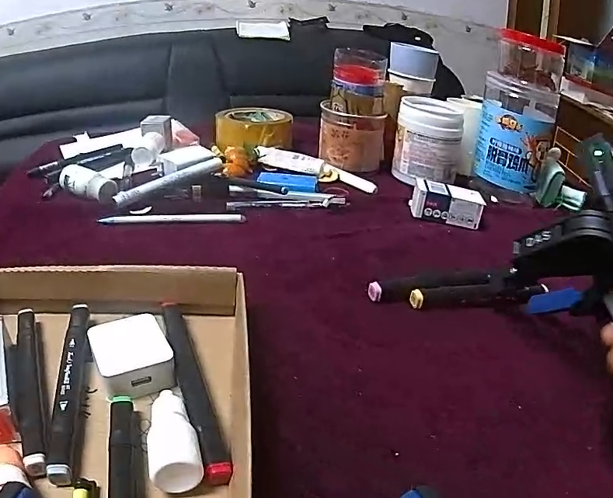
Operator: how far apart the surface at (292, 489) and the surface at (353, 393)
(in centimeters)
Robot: About 8 centimeters apart.
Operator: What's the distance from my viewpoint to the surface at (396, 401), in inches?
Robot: It's roughly 11 inches from the lens.
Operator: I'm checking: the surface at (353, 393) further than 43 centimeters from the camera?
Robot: No
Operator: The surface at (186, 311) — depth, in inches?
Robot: About 13 inches.
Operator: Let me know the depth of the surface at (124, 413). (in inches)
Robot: 9 inches from the camera.
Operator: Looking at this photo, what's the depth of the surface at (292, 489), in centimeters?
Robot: Around 22 centimeters.
